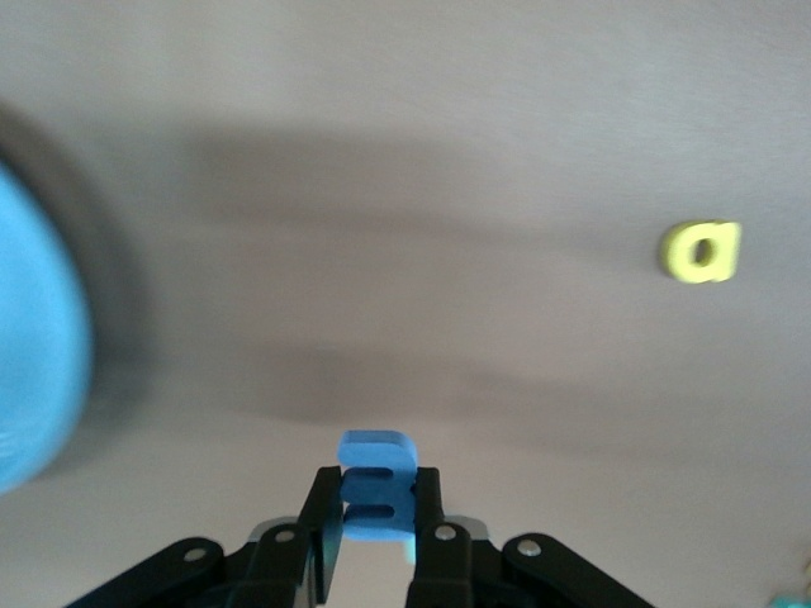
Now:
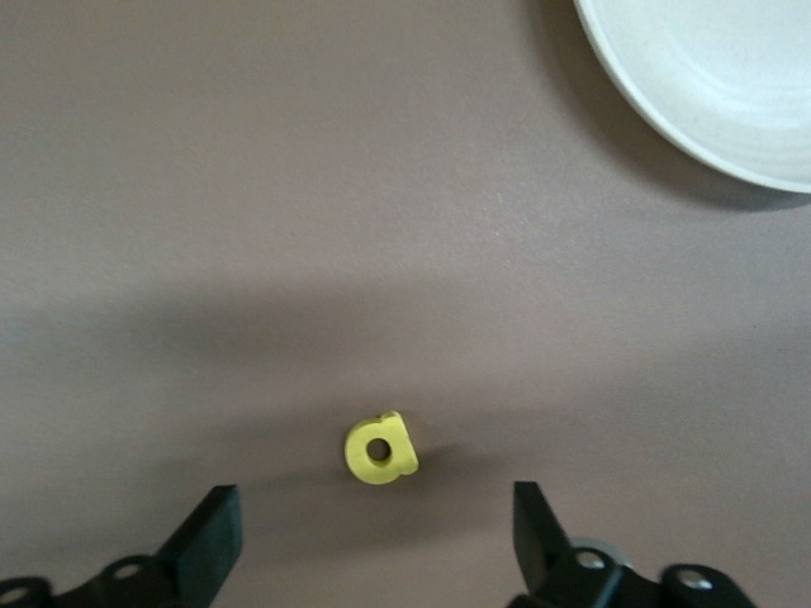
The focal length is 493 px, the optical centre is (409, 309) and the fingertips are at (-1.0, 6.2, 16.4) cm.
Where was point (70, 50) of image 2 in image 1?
out of view
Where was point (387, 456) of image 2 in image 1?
[707, 259]
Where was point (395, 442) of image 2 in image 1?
[723, 246]
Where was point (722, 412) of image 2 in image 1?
out of view
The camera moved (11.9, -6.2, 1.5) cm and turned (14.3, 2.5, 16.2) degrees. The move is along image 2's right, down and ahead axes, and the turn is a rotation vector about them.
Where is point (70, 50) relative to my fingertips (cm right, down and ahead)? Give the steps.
Match in image 1: out of view, so can't triangulate
Estimated depth ≈ 17.5 cm
Right of the camera ≈ -12.2 cm
Down from the camera ≈ -9.3 cm
From the fingertips = (right, down, depth) - fingertips = (-12.2, -9.3, 17.5) - (-1.0, 6.2, 16.4) = (-11.2, -15.5, 1.1) cm
Between the fingers? no
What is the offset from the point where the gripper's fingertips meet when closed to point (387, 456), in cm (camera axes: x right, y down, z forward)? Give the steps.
Match in image 1: (707, 259)
Lens distortion: small
With the camera's turn undone = (707, 259) rotated by (-14.3, -2.5, -16.2) degrees = (667, 305)
Parallax in x = 667 - 387 = 280 px
Pixels from centre = 667 - 409 = 258 px
Depth = (focal length · move right - pixels from centre · move ahead) / parallax = (493 · 11.9 - 258 · 1.5) / 280 = (5866.7 - 387) / 280 = 5479.7 / 280 = 19.6 cm
Right of the camera = (x - centre x) · depth / focal length = (387 - 409) · 19.6 / 493 = -0.9 cm
Down from the camera = (y - centre y) · depth / focal length = (456 - 309) · 19.6 / 493 = 5.8 cm
From the fingertips = (right, down, depth) - fingertips = (-0.9, 5.8, 19.6) - (-1.0, 6.2, 16.4) = (0.1, -0.4, 3.2) cm
Between the fingers? no
